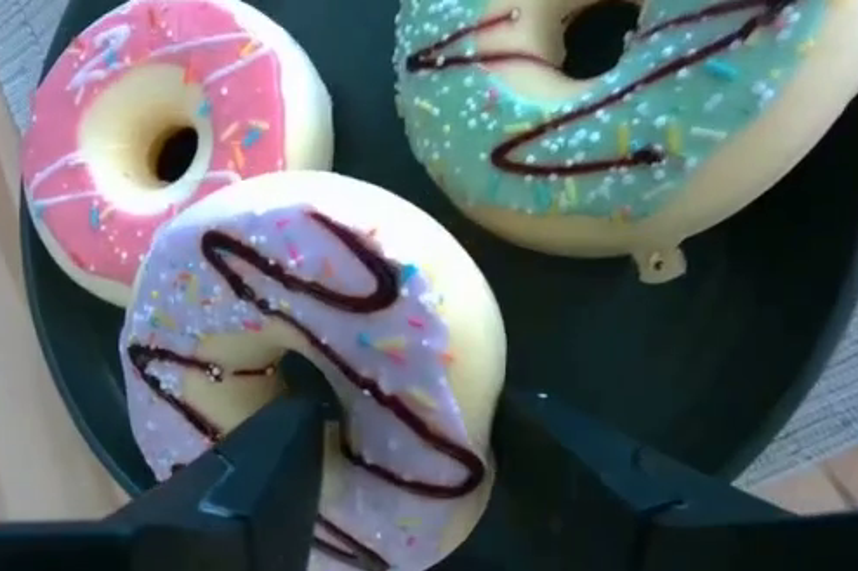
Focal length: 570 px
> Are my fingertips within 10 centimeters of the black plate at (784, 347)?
yes
